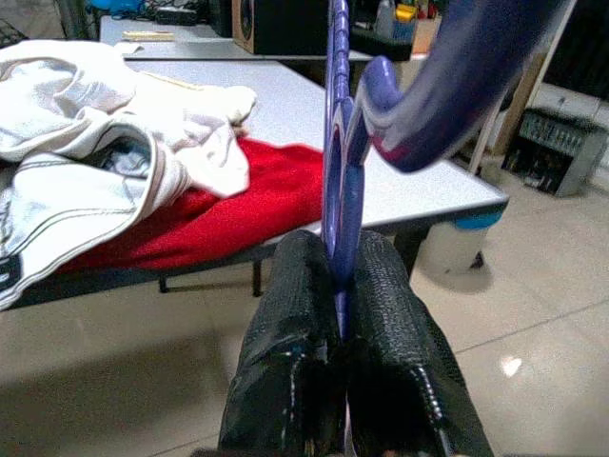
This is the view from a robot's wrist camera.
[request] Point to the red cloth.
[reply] (239, 210)
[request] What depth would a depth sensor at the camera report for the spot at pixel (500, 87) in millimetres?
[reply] 41 millimetres
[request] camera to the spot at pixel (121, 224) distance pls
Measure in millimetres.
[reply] 236 millimetres
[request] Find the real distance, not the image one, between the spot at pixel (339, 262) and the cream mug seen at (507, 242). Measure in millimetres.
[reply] no cream mug visible
